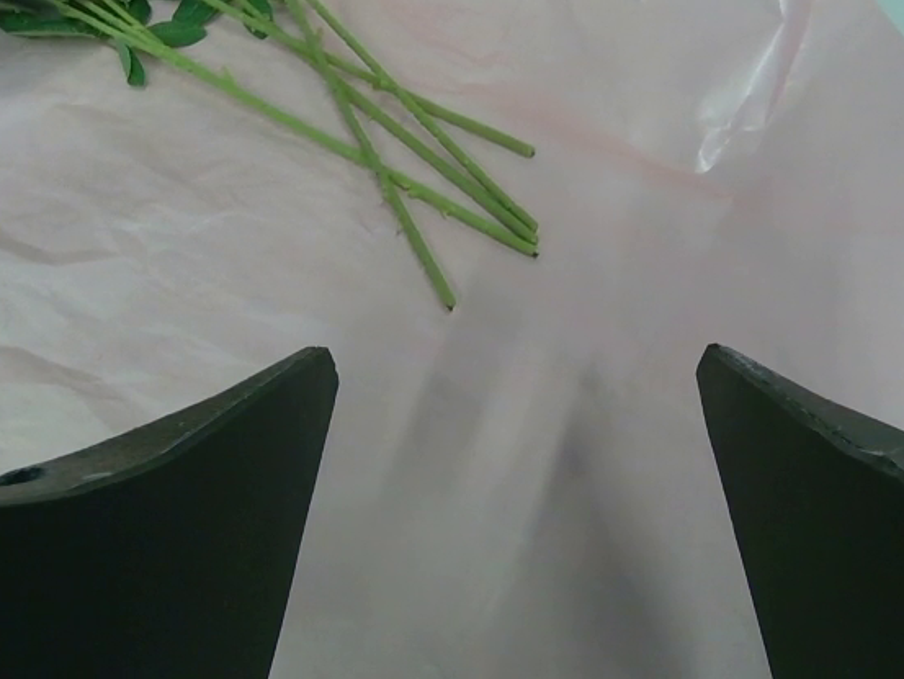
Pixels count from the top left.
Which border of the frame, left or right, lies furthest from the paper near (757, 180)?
left

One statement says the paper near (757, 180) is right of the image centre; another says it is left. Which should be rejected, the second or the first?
the second

